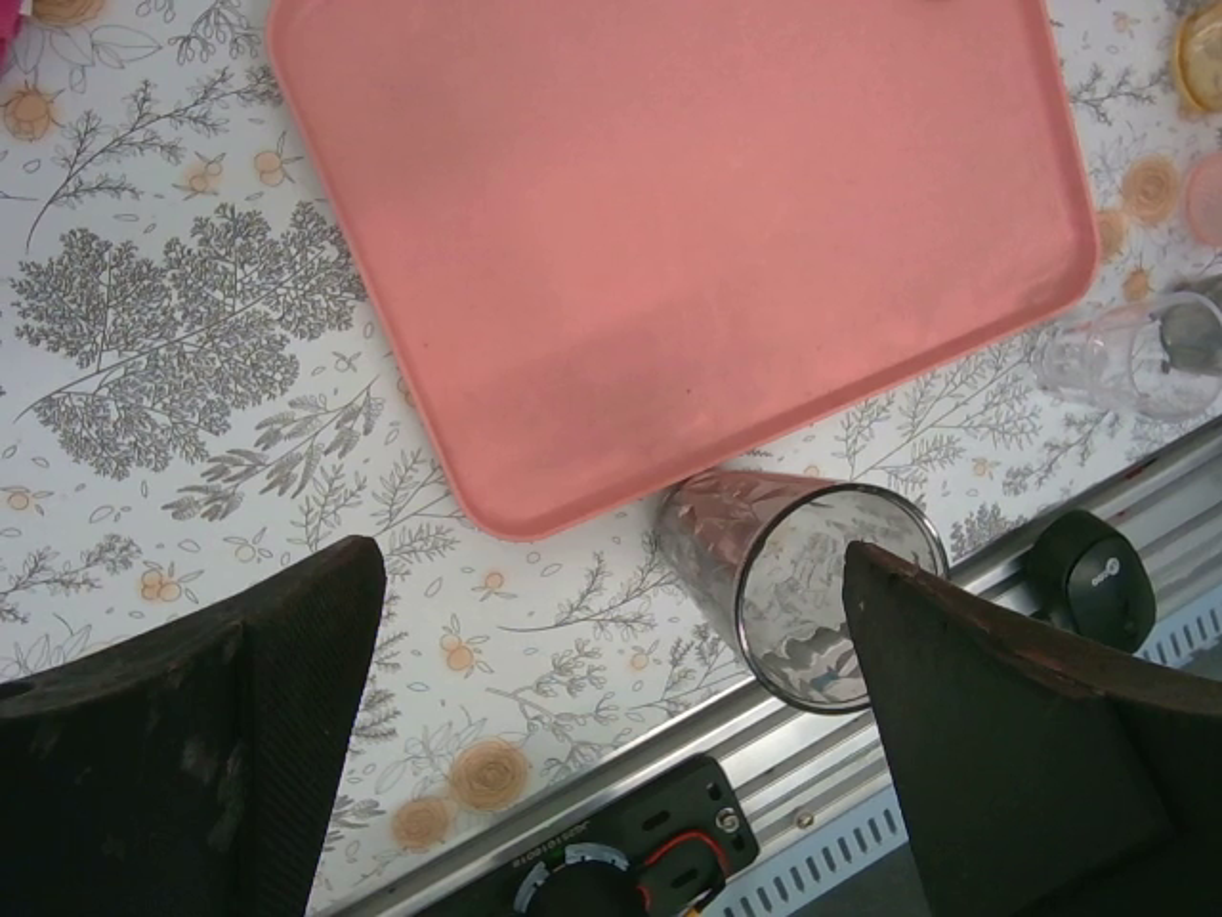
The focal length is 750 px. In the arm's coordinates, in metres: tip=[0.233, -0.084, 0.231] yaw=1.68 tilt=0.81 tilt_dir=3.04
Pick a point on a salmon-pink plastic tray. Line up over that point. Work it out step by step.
Salmon-pink plastic tray: at (655, 230)
Going straight down, the gripper lands at: (515, 460)
Gap right in the picture ≈ 0.069 m
Gap up in the picture ≈ 0.112 m
Picture right, in the arm's axes = (cos(yaw), sin(yaw)) = (cos(1.68), sin(1.68)) = (-0.109, 0.994)
Picture up, in the arm's axes = (-sin(yaw), cos(yaw)) = (-0.994, -0.109)
Move = gap right · picture right + gap up · picture up = 0.069 · (-0.109, 0.994) + 0.112 · (-0.994, -0.109) = (-0.119, 0.056) m
Target = tip + move = (0.233, -0.084) + (-0.119, 0.056) = (0.114, -0.028) m
Distance to move = √((-0.119)² + 0.056²) = 0.132 m
Lined up before moving (within 0.02 m)? 0.132 ≥ 0.02, so no
